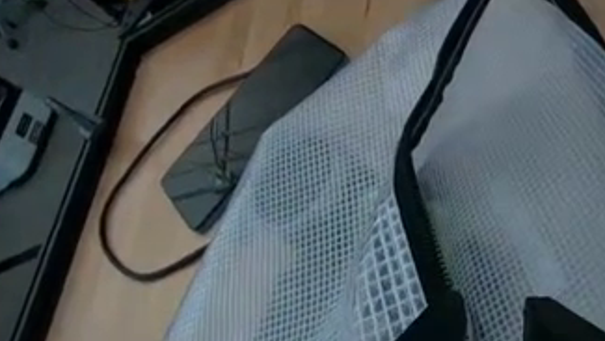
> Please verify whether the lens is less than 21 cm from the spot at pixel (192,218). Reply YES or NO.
NO
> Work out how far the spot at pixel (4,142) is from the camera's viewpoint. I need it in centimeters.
356.6 cm
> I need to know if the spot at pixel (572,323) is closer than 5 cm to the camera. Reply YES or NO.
NO
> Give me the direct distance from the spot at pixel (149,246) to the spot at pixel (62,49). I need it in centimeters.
378.3 cm
